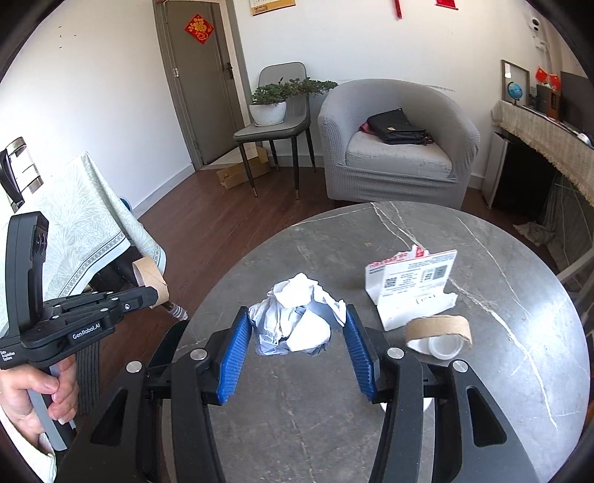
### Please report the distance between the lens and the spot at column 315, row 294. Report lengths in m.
0.104 meters

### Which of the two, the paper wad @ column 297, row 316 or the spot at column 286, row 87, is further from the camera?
the spot at column 286, row 87

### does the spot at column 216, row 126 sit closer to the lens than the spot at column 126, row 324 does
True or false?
false

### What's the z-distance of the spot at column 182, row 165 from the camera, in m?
1.966 meters

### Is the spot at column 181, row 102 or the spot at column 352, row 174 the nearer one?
the spot at column 352, row 174

